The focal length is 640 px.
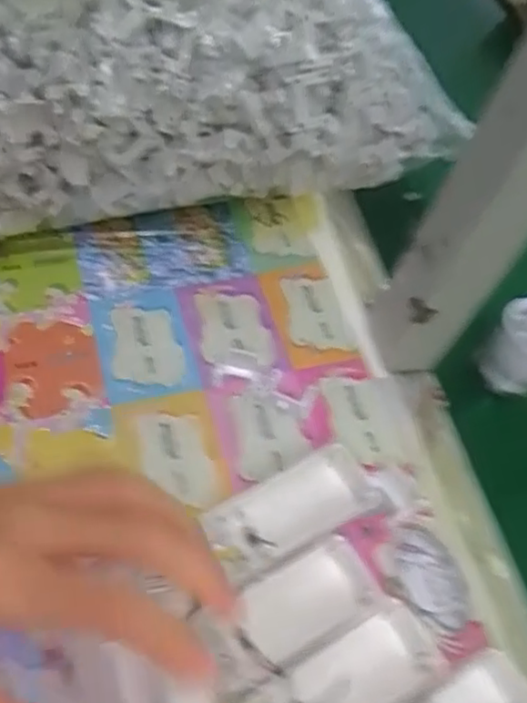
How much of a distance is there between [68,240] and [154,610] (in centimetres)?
35.8

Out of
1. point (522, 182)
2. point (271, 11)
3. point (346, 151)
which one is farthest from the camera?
point (346, 151)

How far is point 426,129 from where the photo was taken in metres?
0.495

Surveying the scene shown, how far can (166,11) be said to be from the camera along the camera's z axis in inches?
16.65

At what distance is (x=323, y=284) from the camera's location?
505 mm

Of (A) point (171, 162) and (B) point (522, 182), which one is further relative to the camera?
(A) point (171, 162)

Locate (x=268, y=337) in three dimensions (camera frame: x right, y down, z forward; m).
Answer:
(0.001, -0.009, 0.475)

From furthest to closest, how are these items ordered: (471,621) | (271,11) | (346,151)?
(346,151) → (271,11) → (471,621)

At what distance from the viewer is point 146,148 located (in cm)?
43.8

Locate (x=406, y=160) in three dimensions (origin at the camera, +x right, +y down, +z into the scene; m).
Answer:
(0.098, -0.135, 0.491)

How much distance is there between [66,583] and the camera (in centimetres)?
20.6

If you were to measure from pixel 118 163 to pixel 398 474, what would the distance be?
28.0 centimetres

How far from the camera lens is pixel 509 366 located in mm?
490

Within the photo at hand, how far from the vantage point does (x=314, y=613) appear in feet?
1.187

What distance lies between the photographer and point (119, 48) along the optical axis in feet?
1.363

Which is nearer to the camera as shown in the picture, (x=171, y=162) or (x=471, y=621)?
(x=471, y=621)

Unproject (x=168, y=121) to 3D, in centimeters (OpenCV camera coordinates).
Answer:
(-6.5, -15.2, 43.3)

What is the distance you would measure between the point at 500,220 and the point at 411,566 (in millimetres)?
206

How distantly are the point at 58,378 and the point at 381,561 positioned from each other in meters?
0.240

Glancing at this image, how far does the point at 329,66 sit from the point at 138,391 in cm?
24.8

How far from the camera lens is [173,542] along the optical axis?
22.4cm

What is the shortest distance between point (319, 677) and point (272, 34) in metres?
0.387
